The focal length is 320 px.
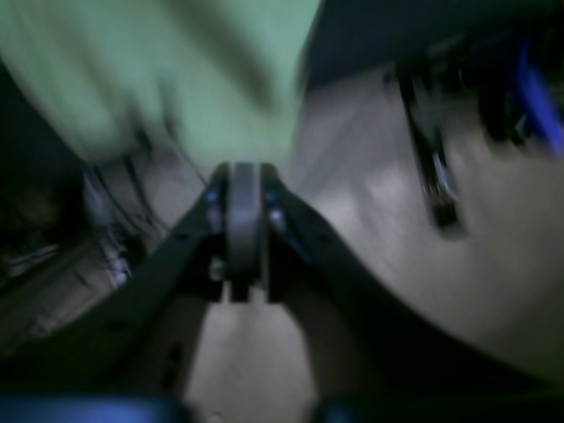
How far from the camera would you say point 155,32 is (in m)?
0.156

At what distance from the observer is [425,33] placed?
0.678 ft

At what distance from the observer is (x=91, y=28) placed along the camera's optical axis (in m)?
0.147

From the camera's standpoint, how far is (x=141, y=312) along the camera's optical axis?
5.7 centimetres

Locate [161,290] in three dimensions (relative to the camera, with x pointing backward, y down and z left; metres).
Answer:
(-0.062, 0.016, 0.024)

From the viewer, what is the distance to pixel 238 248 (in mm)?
90

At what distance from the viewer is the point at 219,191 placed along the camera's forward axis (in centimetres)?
9.6

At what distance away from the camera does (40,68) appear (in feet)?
0.480

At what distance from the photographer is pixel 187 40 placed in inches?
6.33

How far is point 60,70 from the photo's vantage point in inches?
5.85

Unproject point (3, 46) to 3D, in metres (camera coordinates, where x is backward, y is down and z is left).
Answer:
(-0.140, -0.079, 0.133)
